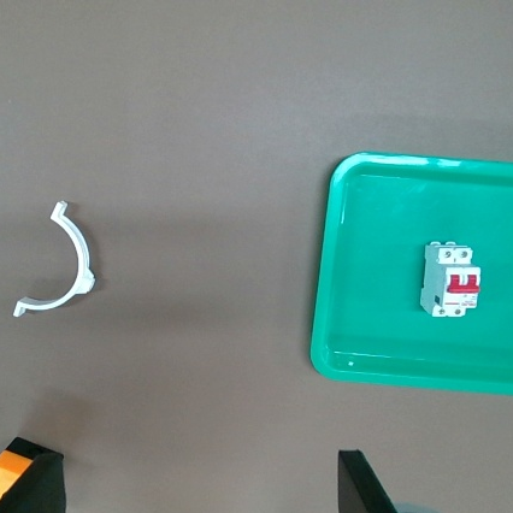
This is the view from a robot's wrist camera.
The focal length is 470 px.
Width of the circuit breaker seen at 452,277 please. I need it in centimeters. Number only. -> 6.1
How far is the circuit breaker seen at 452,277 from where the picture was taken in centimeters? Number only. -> 48.1
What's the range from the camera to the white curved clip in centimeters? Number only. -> 54.9
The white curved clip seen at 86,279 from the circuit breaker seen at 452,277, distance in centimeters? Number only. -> 40.6
